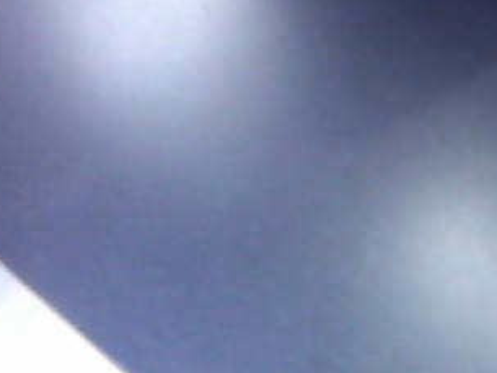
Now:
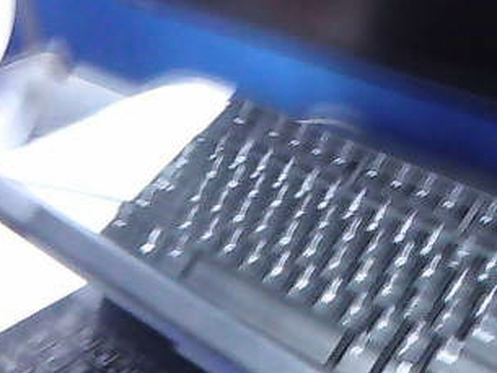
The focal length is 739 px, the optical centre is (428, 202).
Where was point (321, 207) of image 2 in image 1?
out of view
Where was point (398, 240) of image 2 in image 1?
out of view
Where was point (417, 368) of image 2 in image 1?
out of view
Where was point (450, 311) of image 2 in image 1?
out of view
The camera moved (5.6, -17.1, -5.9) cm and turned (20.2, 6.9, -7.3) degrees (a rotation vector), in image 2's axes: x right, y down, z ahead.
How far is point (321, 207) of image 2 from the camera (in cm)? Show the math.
Match in image 1: out of view, so can't triangulate
Depth by eye: about 45.0 cm
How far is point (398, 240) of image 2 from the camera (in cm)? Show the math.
Match in image 1: out of view, so can't triangulate
Depth by eye: about 42.5 cm
